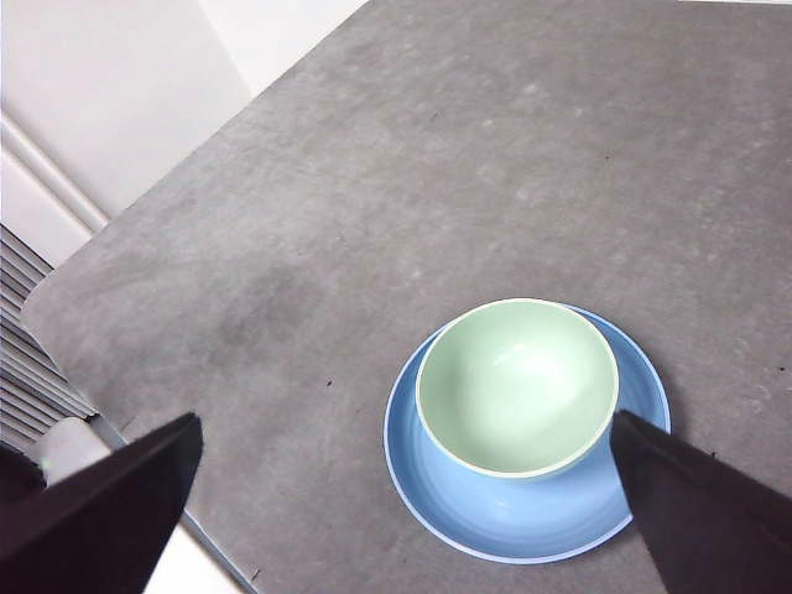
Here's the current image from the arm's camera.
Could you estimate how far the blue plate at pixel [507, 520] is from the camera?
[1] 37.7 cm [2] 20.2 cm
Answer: 1
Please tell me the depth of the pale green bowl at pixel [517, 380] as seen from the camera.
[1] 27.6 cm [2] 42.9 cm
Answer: 2
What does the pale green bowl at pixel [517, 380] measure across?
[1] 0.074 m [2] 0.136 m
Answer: 2
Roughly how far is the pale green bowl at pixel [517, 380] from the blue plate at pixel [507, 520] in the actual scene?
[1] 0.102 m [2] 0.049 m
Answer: 1
